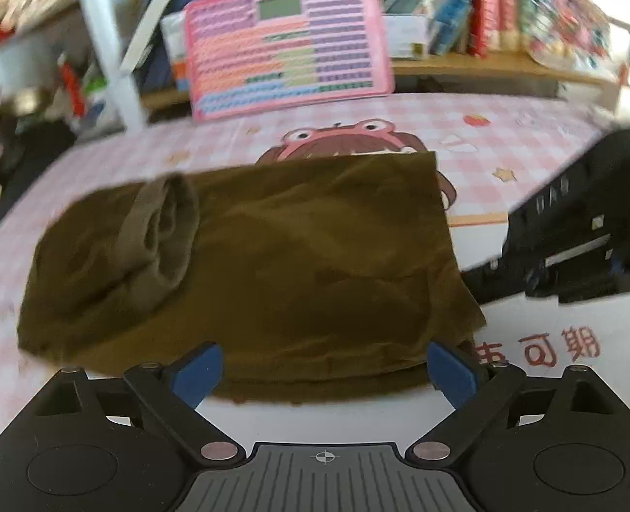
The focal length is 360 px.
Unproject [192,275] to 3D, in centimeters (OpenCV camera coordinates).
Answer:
(-9.4, 1.5, 26.7)

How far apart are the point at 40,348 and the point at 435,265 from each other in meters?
0.33

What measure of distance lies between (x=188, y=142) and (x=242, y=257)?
12.30 inches

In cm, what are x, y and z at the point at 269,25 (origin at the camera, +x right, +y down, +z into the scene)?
(-7.3, -35.7, 48.0)

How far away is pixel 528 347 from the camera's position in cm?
20.4

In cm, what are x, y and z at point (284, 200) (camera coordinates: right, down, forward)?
(-2.6, -4.8, 31.2)

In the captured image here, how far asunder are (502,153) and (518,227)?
27.4cm

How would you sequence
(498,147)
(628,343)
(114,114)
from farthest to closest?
(114,114)
(498,147)
(628,343)

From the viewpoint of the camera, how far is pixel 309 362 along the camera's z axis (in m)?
0.21

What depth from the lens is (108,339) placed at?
237 millimetres

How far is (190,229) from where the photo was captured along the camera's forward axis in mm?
297

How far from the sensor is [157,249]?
263mm

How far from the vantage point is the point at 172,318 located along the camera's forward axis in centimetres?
24.5

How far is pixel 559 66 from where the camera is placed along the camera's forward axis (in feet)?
1.59

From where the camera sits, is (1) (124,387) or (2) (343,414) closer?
(1) (124,387)

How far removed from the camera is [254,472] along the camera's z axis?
5.4 cm

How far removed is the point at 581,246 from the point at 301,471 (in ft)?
0.54

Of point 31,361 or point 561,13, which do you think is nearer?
point 31,361

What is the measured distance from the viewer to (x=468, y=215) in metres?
0.30

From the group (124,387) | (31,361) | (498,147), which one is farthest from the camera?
(498,147)

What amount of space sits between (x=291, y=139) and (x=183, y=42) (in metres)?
0.29

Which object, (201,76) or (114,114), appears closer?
(201,76)

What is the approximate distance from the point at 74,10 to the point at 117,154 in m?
0.58
